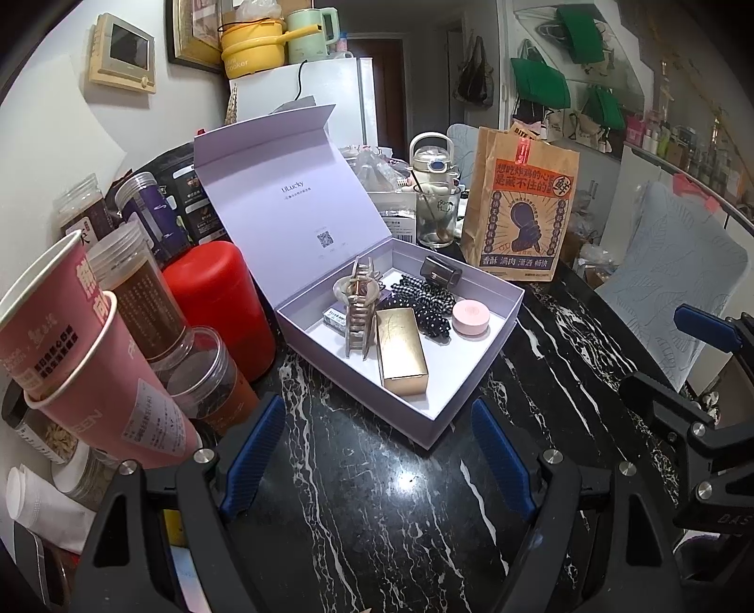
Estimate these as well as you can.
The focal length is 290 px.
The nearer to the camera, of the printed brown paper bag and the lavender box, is the lavender box.
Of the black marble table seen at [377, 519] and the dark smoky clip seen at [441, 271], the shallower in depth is the black marble table.
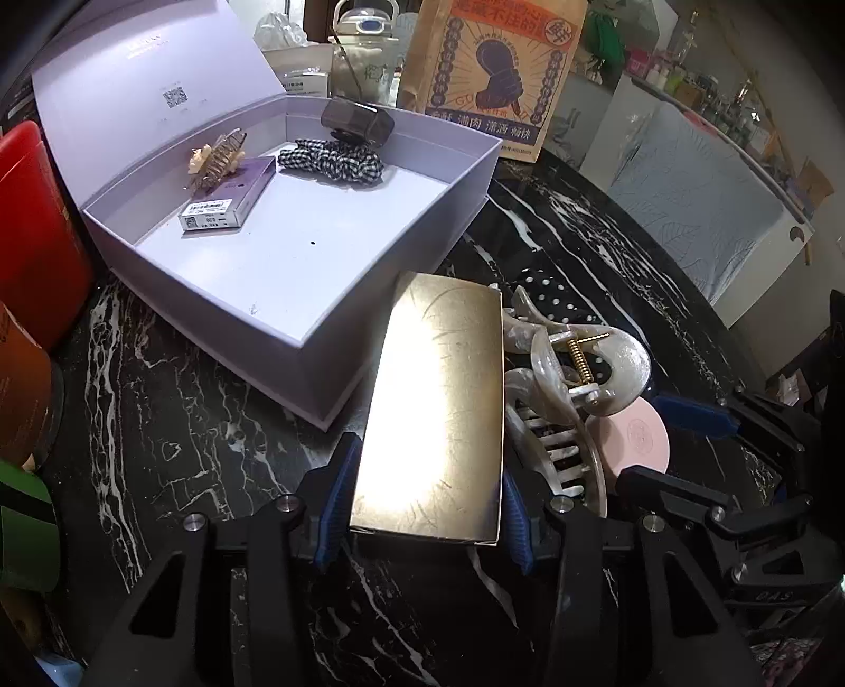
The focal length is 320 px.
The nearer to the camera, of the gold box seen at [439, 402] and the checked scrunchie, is the gold box.
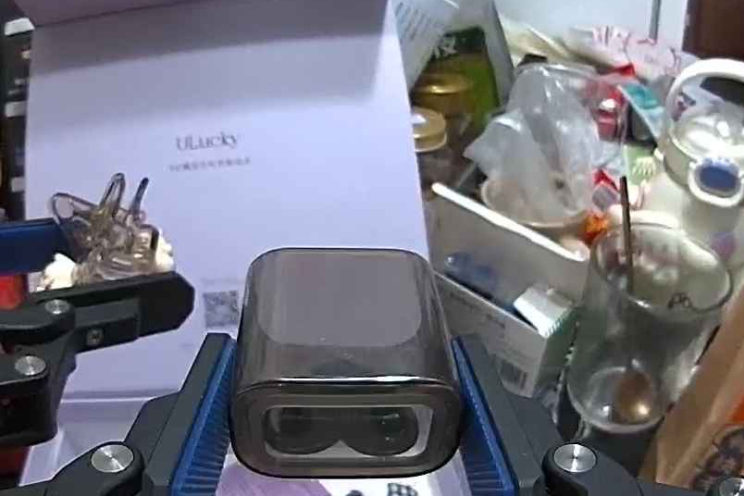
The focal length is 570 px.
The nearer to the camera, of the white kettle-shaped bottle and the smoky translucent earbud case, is the smoky translucent earbud case.
